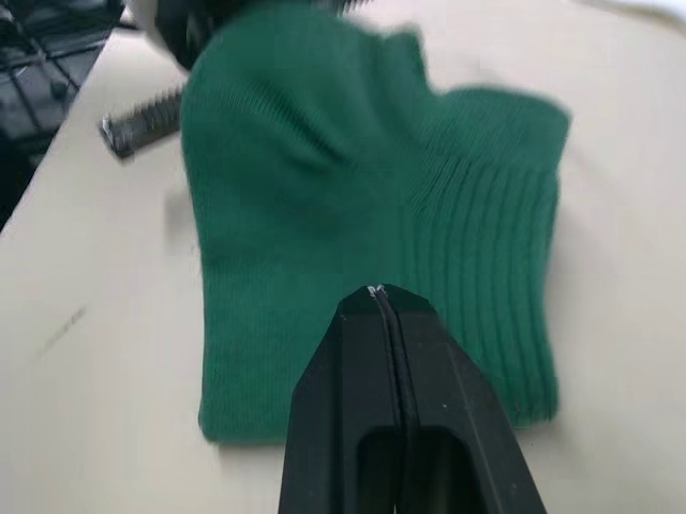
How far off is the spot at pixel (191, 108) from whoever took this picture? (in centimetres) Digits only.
11.3
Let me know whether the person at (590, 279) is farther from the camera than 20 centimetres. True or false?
Can't see any person.
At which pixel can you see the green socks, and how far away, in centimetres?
(323, 193), 12.6 centimetres
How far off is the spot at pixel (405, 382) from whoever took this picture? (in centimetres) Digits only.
6.1
